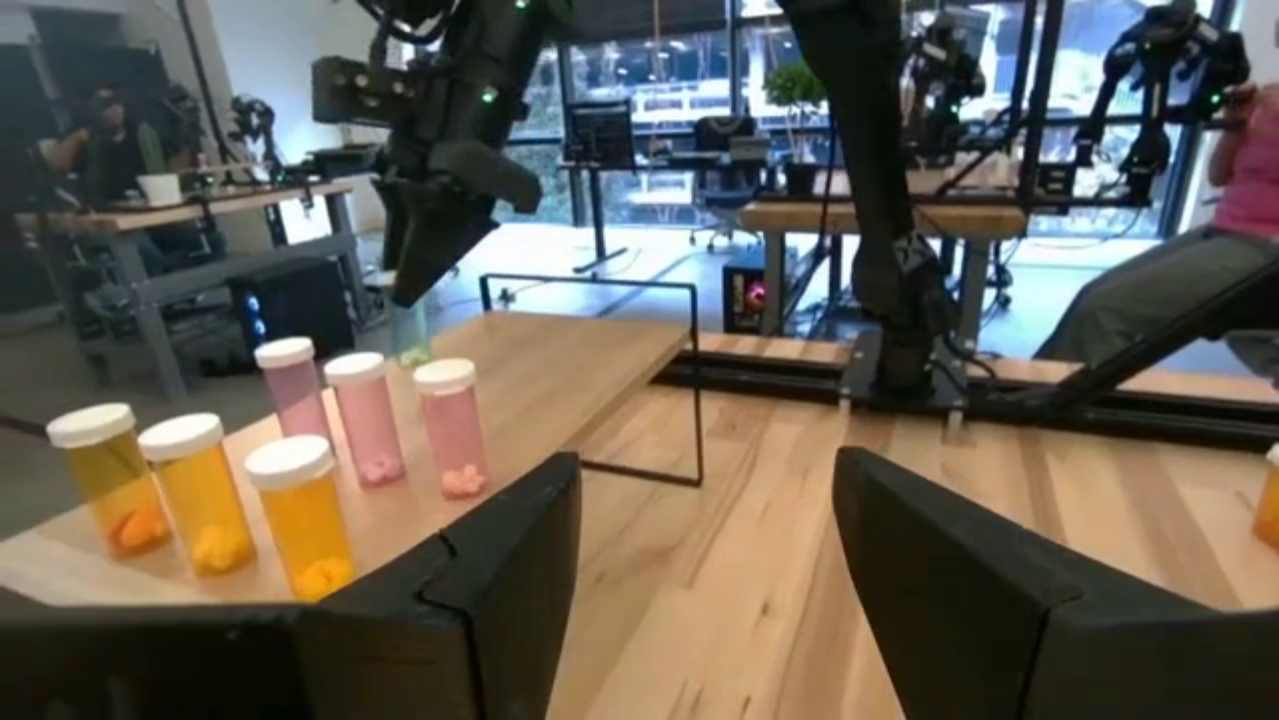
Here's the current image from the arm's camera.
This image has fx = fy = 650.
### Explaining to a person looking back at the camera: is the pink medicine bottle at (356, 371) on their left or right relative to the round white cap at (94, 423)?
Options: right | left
left

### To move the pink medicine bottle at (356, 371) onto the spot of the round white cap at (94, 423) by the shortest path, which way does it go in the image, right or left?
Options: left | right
left

